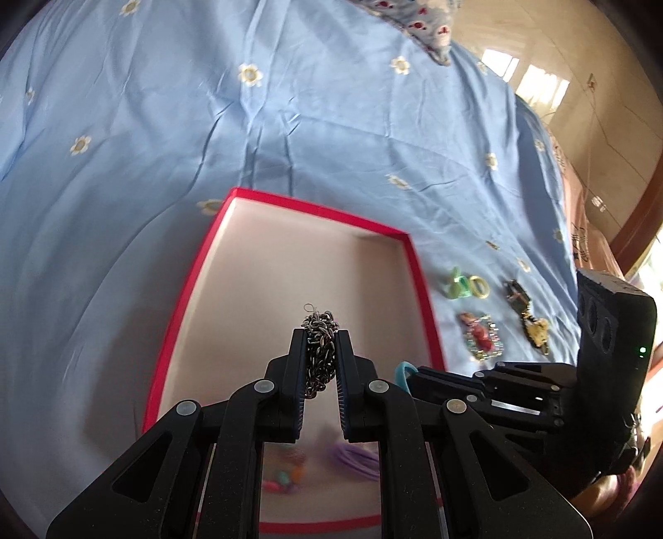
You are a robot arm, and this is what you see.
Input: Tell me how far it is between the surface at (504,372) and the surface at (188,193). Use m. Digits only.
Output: 0.371
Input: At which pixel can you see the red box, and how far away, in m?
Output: (418,270), 0.262 meters
